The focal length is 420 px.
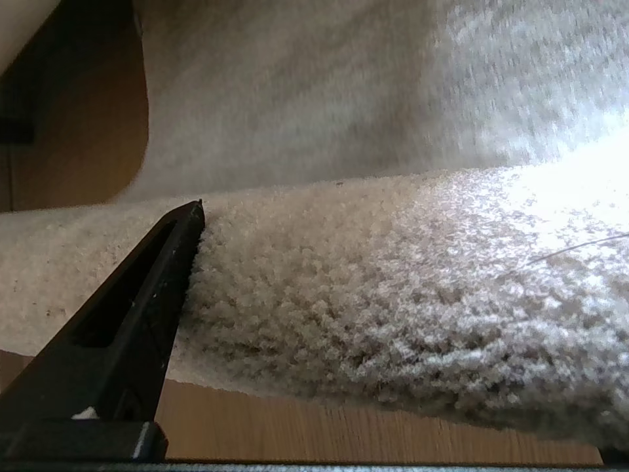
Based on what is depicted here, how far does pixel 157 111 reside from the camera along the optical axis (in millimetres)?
398

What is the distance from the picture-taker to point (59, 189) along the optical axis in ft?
1.868

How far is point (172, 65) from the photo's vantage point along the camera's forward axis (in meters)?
0.389

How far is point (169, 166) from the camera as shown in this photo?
1.249 feet

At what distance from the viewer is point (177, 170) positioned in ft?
1.224

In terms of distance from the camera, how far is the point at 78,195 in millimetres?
541
